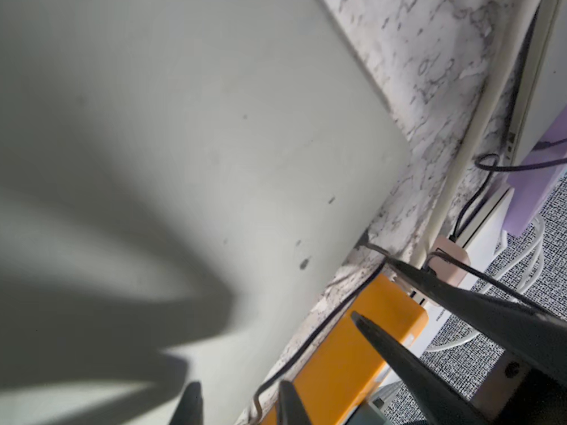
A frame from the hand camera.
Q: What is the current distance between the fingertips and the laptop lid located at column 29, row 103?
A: The gap is 8.2 cm.
